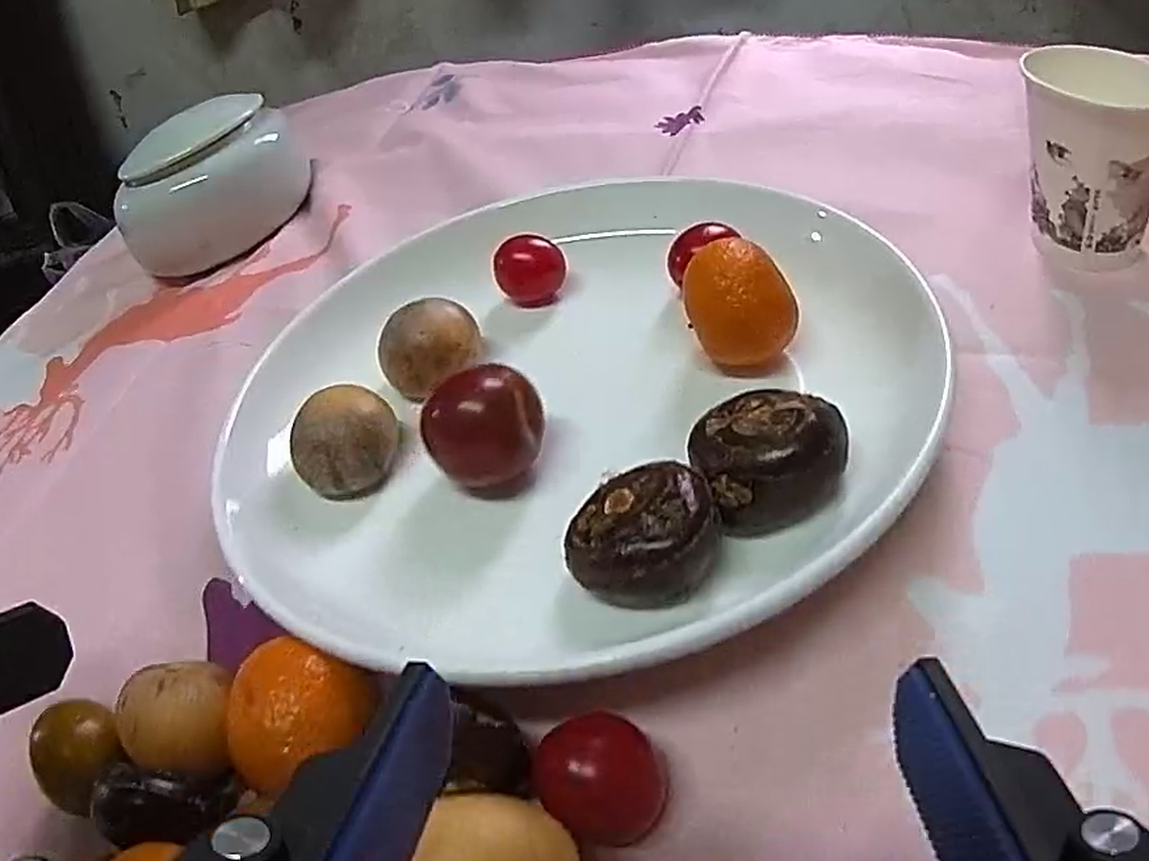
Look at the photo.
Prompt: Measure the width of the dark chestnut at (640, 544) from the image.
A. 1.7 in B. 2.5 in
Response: A.

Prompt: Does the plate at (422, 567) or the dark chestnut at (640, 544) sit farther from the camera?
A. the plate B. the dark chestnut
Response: A.

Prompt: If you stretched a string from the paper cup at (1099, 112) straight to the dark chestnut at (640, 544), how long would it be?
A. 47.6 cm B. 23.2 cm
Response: B.

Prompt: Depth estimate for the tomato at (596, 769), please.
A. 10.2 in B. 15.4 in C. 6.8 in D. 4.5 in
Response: C.

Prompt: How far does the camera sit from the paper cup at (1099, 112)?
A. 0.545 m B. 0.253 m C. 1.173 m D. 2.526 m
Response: B.

